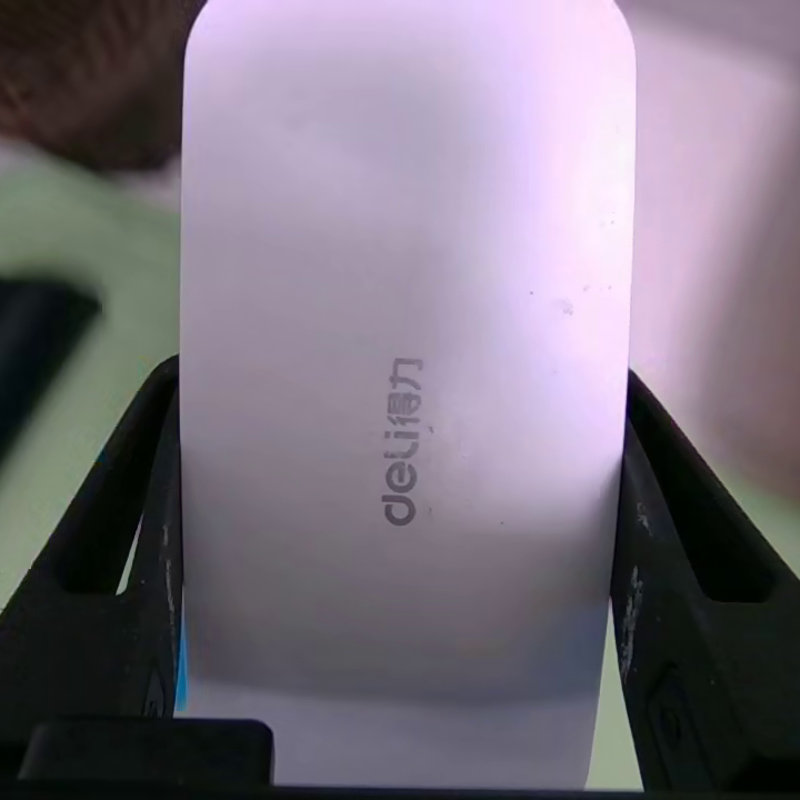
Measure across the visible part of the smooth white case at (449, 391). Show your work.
True size ≈ 6.3 cm
Edges: (182, 388), (625, 394)
Size in the image = sqrt((625 - 182)^2 + (394 - 388)^2) = 443 px
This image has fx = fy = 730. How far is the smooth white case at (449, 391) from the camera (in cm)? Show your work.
Distance from the camera = focal length * true size / size in the image = 730 * 6.3 / 443 = 10.4 cm
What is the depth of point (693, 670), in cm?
8.1
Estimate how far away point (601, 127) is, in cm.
10.0
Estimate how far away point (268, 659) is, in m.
0.11
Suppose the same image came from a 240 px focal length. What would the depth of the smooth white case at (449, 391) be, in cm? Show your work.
Distance from the camera = focal length * true size / size in the image = 240 * 6.3 / 443 = 3.4 cm
